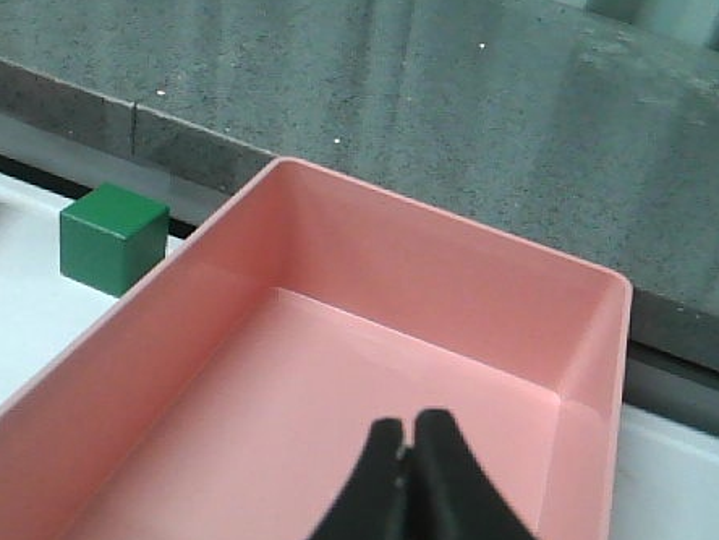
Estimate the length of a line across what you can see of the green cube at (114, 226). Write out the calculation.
True size ≈ 6.6 cm
Edge pixels: (92, 285), (128, 192)
Size in the image = √((128 − 92)² + (285 − 192)²) = 100 px
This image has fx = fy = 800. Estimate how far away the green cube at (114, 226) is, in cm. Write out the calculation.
Depth = focal length × true size / size in the image = 800 × 6.6 / 100 = 52.8 cm
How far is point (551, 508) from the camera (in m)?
0.431
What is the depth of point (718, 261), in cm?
55.9
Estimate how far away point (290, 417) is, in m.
0.467
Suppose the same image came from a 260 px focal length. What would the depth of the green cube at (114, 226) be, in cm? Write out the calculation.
Depth = focal length × true size / size in the image = 260 × 6.6 / 100 = 17.2 cm
